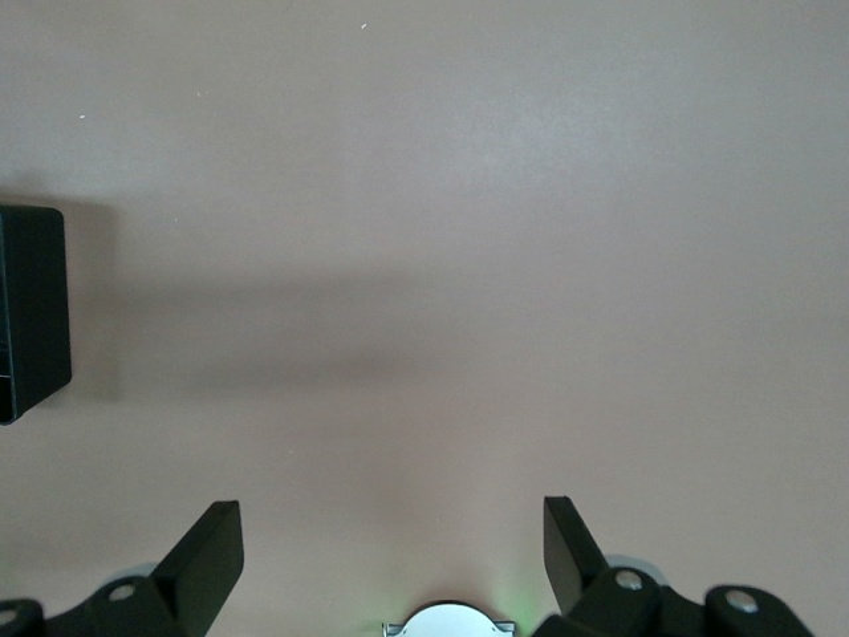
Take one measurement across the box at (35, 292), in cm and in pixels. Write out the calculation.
Physical size ≈ 22.4 cm
Edge pixels: (35, 207), (35, 405)
Size in pixels = 405 - 207 = 198 px
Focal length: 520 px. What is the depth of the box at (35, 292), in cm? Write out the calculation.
Depth = focal length · physical size / size in pixels = 520 · 22.4 / 198 = 58.8 cm
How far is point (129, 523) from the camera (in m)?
0.714
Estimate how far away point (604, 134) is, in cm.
57.3
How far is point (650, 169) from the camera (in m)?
0.580
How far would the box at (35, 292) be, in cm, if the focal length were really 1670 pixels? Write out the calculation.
Depth = focal length · physical size / size in pixels = 1670 · 22.4 / 198 = 188.9 cm
